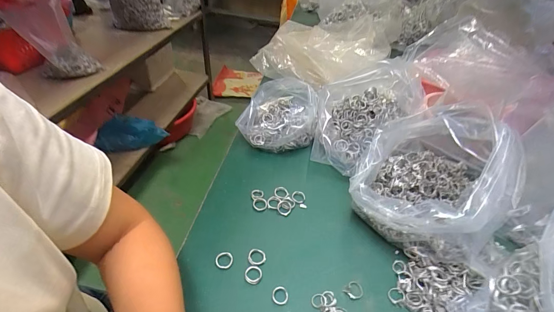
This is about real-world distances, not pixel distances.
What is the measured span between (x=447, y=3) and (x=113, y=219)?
40.38 inches

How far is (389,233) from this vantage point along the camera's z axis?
1.395ft

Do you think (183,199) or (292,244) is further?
(183,199)

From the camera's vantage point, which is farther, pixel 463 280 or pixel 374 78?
pixel 374 78

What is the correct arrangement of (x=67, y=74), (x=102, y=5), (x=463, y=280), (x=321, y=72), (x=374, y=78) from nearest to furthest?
(x=463, y=280) < (x=374, y=78) < (x=321, y=72) < (x=67, y=74) < (x=102, y=5)

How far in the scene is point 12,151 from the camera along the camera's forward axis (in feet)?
0.633

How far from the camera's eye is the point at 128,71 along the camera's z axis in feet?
5.134

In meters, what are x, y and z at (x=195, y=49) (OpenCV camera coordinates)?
(-0.633, -0.833, 2.308)

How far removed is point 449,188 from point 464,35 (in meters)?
0.431

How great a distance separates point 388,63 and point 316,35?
20.58 inches

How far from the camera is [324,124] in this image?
20.89 inches

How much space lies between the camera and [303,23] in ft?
3.434

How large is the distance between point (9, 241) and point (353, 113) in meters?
0.508

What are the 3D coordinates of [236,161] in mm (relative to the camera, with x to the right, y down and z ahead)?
(-75, 11, 547)

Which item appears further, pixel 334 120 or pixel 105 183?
pixel 334 120

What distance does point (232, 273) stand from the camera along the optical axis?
0.381 metres

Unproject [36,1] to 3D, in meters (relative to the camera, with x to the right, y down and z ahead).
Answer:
(-0.689, -0.443, 0.849)

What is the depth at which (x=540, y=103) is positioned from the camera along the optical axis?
0.594 meters

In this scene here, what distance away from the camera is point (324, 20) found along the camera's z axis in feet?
3.365

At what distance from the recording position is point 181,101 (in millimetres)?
1705

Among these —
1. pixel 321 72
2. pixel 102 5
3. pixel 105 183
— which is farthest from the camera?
pixel 102 5

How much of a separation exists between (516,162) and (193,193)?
1.292 m

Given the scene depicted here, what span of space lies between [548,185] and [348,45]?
0.624 metres
